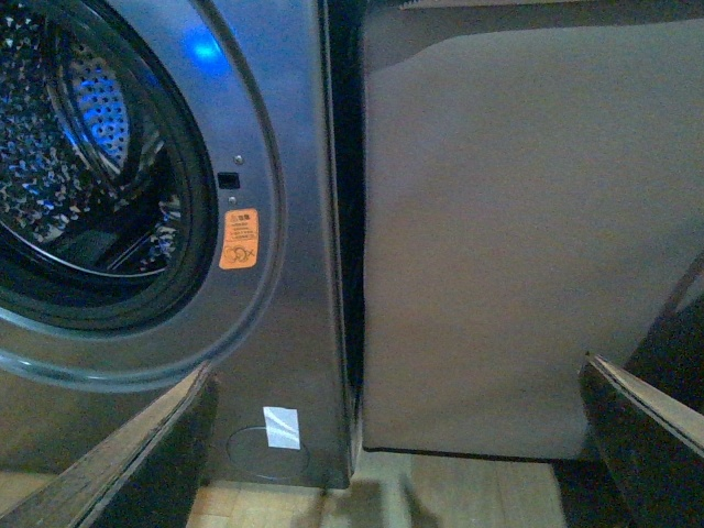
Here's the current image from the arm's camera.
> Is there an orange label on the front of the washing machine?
Yes, there is an orange label on the front of the machine.
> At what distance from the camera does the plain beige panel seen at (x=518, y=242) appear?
Close to 40.0 centimeters.
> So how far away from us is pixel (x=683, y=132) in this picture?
The camera is 33.5 centimeters from pixel (x=683, y=132).
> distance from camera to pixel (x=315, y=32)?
30.6 centimeters or so.
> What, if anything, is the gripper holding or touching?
Nothing
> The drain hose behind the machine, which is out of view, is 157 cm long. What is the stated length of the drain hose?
157 cm
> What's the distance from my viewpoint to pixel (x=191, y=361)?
That's 49.8 centimeters.
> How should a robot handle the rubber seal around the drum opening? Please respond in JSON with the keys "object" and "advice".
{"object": "rubber seal around the drum opening", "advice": "Avoid pulling or scraping the seal, and keep the gripper clear of it when reaching into the drum."}
